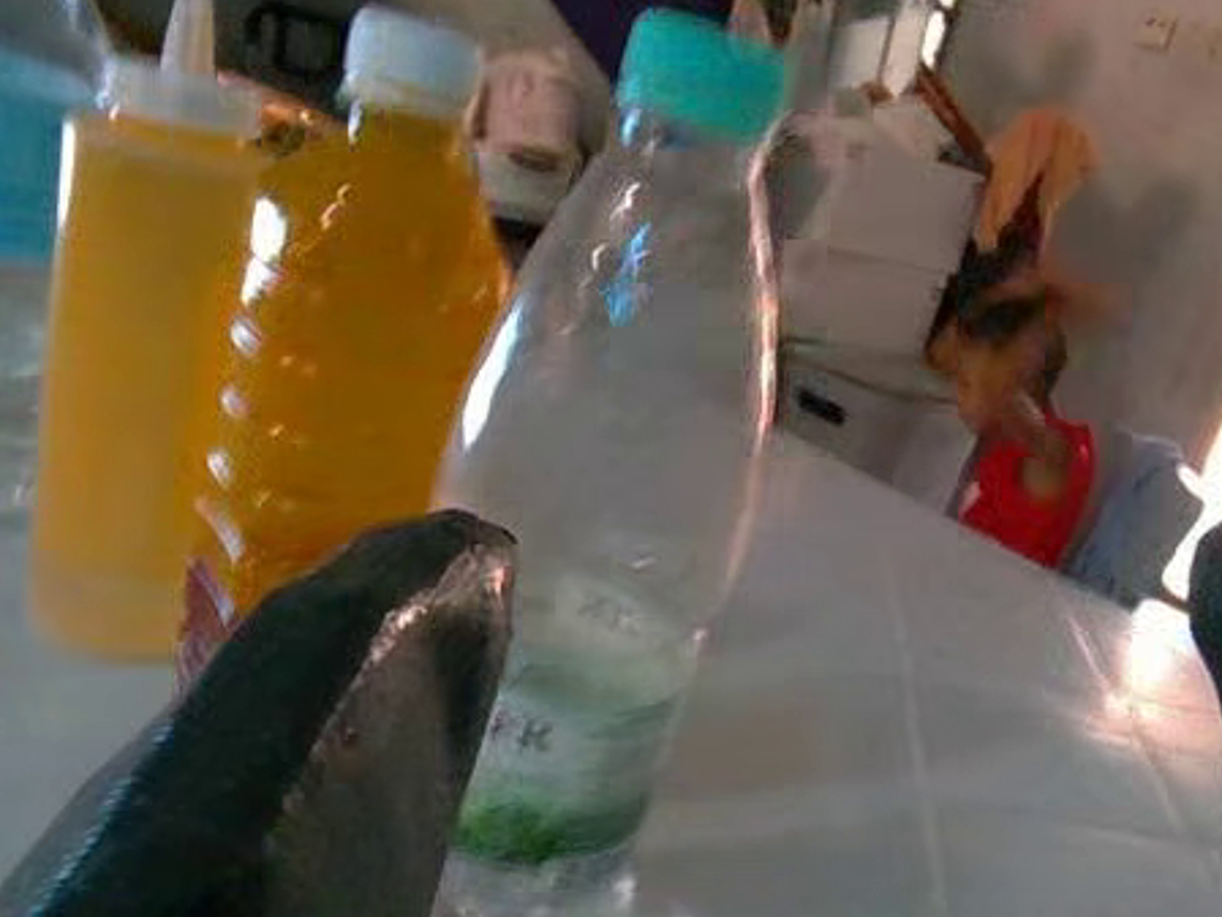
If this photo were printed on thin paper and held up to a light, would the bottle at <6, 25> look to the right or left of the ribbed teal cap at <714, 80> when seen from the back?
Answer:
right
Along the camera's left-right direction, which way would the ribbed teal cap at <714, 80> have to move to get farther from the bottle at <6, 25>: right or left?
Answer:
right
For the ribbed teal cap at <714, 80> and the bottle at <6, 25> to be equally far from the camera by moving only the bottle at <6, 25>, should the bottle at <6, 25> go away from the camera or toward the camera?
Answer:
toward the camera
